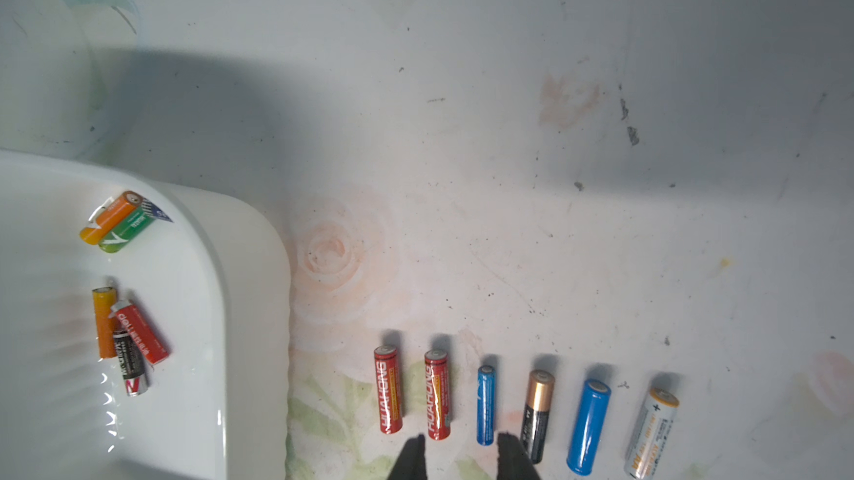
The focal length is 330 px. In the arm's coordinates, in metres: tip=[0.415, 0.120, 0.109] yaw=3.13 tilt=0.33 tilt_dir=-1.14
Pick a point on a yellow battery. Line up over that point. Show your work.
Yellow battery: pixel (105, 295)
Going straight down, the gripper lands at: (476, 324)
Error right in the picture ≈ -0.234 m
Error up in the picture ≈ 0.008 m
Picture right, in the arm's axes = (cos(yaw), sin(yaw)) = (cos(3.13), sin(3.13)) = (-1.000, 0.012)
Picture up, in the arm's axes = (-sin(yaw), cos(yaw)) = (-0.012, -1.000)
Move = error right × picture right + error up × picture up = -0.234 × (-1.000, 0.012) + 0.008 × (-0.012, -1.000) = (0.234, -0.011) m
New position = tip + move = (0.415, 0.120) + (0.234, -0.011) = (0.649, 0.109) m
Length of the move = √(0.234² + (-0.011)²) = 0.234 m
Lined up to begin with (within 0.02 m)? 0.234 ≥ 0.02, so no
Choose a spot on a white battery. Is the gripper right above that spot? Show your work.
White battery: pixel (655, 419)
Going straight down, the gripper lands at: (476, 324)
Error right in the picture ≈ 0.096 m
Error up in the picture ≈ -0.040 m
Picture right, in the arm's axes = (cos(yaw), sin(yaw)) = (cos(3.13), sin(3.13)) = (-1.000, 0.012)
Picture up, in the arm's axes = (-sin(yaw), cos(yaw)) = (-0.012, -1.000)
Move = error right × picture right + error up × picture up = 0.096 × (-1.000, 0.012) + (-0.040) × (-0.012, -1.000) = (-0.096, 0.041) m
New position = tip + move = (0.415, 0.120) + (-0.096, 0.041) = (0.319, 0.161) m
Length of the move = √((-0.096)² + 0.041²) = 0.104 m
Lined up (within 0.02 m)? 0.104 ≥ 0.02, so no
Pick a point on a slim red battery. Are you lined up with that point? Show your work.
Slim red battery: pixel (128, 315)
Going straight down, the gripper lands at: (476, 324)
Error right in the picture ≈ -0.220 m
Error up in the picture ≈ -0.004 m
Picture right, in the arm's axes = (cos(yaw), sin(yaw)) = (cos(3.13), sin(3.13)) = (-1.000, 0.012)
Picture up, in the arm's axes = (-sin(yaw), cos(yaw)) = (-0.012, -1.000)
Move = error right × picture right + error up × picture up = -0.220 × (-1.000, 0.012) + (-0.004) × (-0.012, -1.000) = (0.220, 0.001) m
New position = tip + move = (0.415, 0.120) + (0.220, 0.001) = (0.635, 0.121) m
Length of the move = √(0.220² + 0.001²) = 0.220 m
Lined up (within 0.02 m)? 0.220 ≥ 0.02, so no
